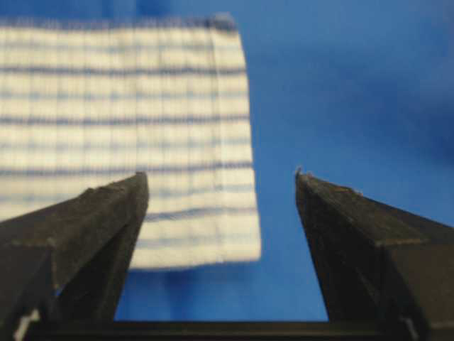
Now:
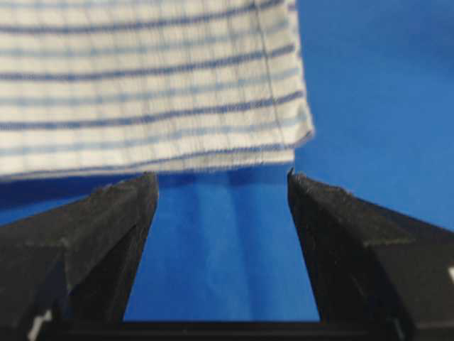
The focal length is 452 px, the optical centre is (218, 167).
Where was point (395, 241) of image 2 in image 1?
on the gripper
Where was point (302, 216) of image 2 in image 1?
on the gripper
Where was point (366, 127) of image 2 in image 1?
hidden
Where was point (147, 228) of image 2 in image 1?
on the gripper
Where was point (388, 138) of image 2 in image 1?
hidden
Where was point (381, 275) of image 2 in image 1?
on the gripper
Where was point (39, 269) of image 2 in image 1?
on the gripper
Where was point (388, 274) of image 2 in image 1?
on the gripper
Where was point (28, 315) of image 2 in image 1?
on the gripper
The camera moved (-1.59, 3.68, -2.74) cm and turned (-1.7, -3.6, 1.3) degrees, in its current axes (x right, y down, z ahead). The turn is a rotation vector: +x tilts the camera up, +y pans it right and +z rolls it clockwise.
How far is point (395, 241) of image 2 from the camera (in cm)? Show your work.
Match in image 1: it moves with the camera, so can't triangulate
Depth ≈ 9.4 cm
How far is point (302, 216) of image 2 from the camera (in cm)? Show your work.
Match in image 1: it moves with the camera, so can't triangulate
Depth ≈ 14.4 cm
